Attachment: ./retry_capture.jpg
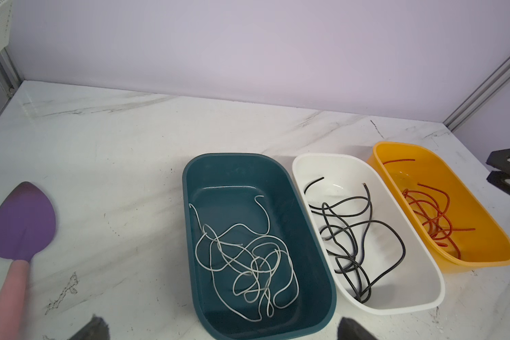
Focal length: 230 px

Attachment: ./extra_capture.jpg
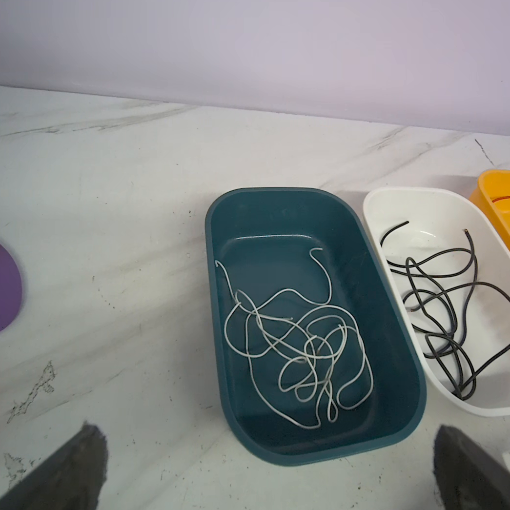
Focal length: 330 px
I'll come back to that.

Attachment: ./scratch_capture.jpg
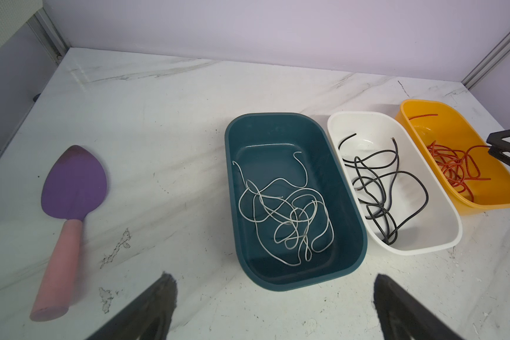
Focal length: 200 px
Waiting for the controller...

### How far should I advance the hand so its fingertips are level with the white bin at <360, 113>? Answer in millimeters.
328 mm

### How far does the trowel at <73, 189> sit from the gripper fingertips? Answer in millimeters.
330 mm

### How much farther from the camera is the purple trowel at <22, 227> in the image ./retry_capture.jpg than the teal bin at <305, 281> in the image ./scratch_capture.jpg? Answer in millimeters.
86 mm

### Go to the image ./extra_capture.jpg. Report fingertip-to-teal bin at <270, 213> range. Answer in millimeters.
297 mm

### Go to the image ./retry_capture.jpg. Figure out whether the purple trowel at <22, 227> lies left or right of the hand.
left

